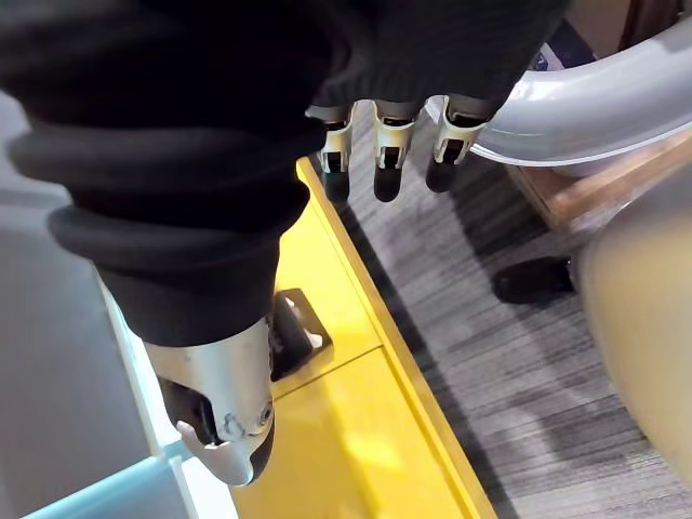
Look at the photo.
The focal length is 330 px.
Operator: When you look at this photo, can you tell me which of the two, the spot at pixel (478,190) or the spot at pixel (175,391), is positioned farther away from the camera that took it?
Robot: the spot at pixel (478,190)
Operator: When you look at this photo, can you tell me which of the two, the spot at pixel (63,298) or the spot at pixel (483,279), is positioned farther away from the camera that took it?
Robot: the spot at pixel (63,298)
Operator: When you look at this photo, can you tell me which of the two, the spot at pixel (396,184) or the spot at pixel (589,441), is positioned farther away from the camera that took it?
Robot: the spot at pixel (589,441)
